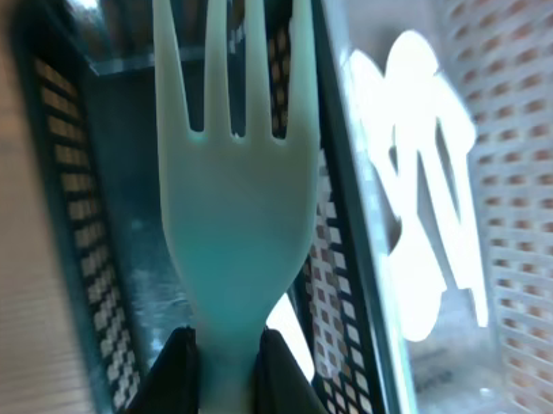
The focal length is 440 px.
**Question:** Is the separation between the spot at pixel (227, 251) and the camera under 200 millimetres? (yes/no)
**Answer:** Yes.

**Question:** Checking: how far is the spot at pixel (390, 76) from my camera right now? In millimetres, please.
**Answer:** Around 273 millimetres.

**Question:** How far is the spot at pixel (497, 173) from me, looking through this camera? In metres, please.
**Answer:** Somewhere near 0.282 metres.

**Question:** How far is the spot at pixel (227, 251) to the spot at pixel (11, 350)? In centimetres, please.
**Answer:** Just about 22.7 centimetres.

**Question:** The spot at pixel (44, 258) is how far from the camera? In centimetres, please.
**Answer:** I'd say 23.9 centimetres.

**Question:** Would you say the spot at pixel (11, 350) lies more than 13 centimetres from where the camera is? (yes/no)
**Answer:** Yes.

